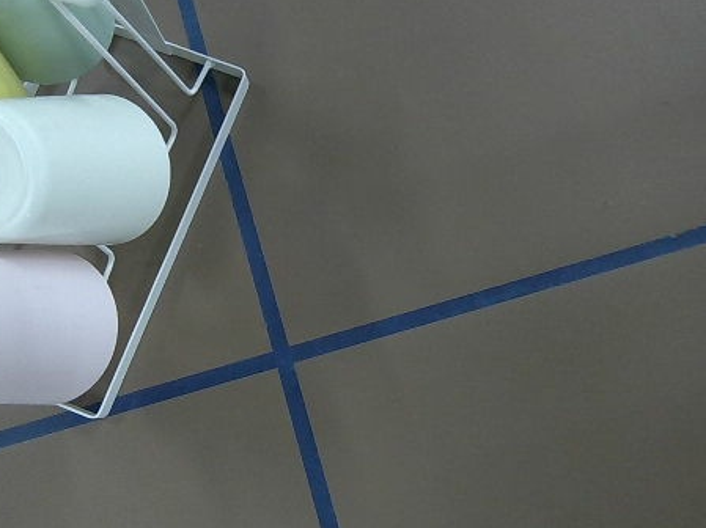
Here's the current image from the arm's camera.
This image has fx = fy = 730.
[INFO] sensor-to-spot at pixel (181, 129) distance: 45.3cm.
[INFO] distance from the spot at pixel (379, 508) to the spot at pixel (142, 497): 13.6cm.
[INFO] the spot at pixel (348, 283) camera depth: 43.3cm.
